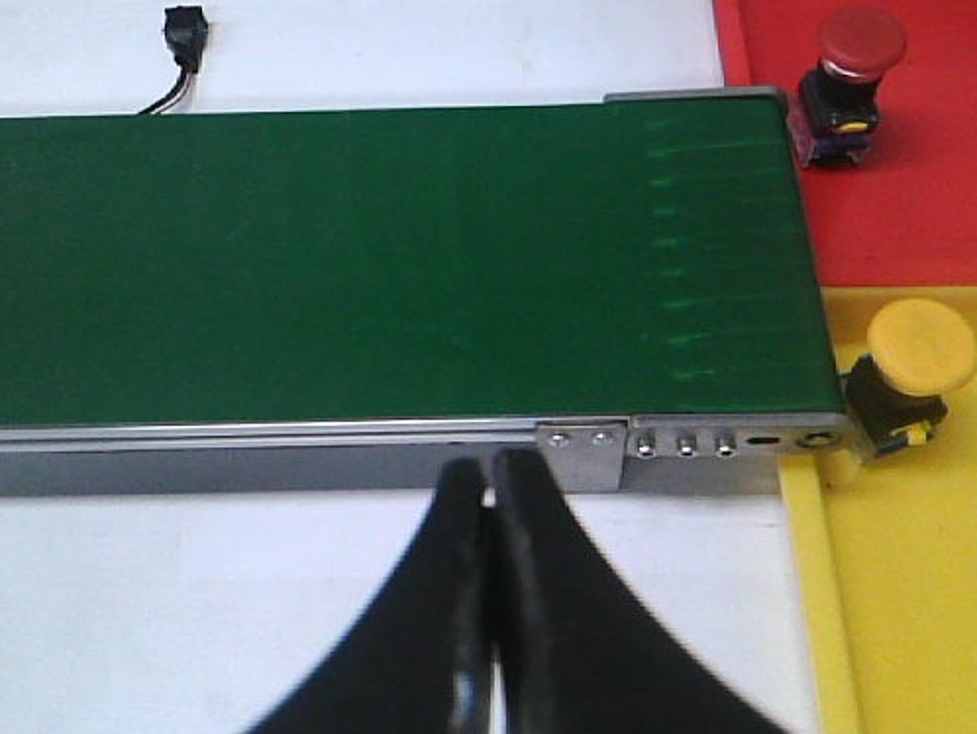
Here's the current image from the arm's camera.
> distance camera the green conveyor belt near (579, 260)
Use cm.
about 38.0 centimetres
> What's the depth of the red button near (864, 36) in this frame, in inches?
about 16.6 inches
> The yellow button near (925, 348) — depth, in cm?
about 34.4 centimetres
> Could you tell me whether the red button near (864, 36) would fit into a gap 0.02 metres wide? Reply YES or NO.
NO
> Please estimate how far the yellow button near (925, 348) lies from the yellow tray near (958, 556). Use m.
about 0.093 metres
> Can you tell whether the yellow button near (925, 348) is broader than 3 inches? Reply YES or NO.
NO
